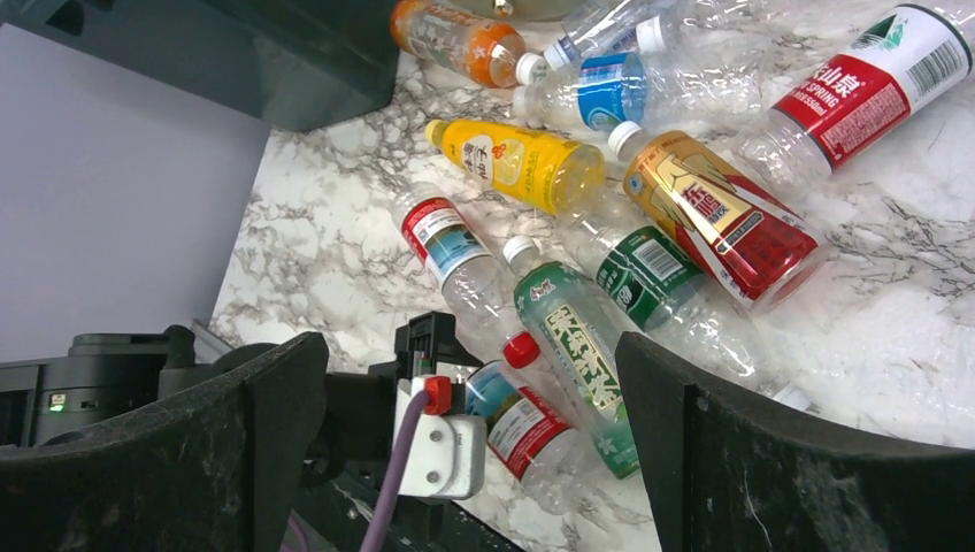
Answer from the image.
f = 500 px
Operator: If the yellow bottle at pixel x=539, y=167 and the red label at pixel x=847, y=104 were accidentally swapped, on which side of the red label at pixel x=847, y=104 would the yellow bottle at pixel x=539, y=167 then be, left or right?
Robot: Right.
Operator: Scanning the picture right to left like Arabic text, which would you reach first, the yellow bottle at pixel x=539, y=167 or the red label at pixel x=847, y=104?
Robot: The red label.
Operator: In a NumPy image array indexed as img[row, col] with row 0 at the top, is the row index of the yellow bottle at pixel x=539, y=167 smaller than that of the green label at pixel x=644, y=269?
Robot: Yes.
Operator: If the camera pans steadily, which direction, left or right, makes the green label at pixel x=644, y=269 drop out of view soonest?
Robot: Left.
Operator: In standard image coordinates, where y grows downward, which of the green label at pixel x=644, y=269 or the red label at pixel x=847, y=104 has the smaller y value?
Robot: The red label.
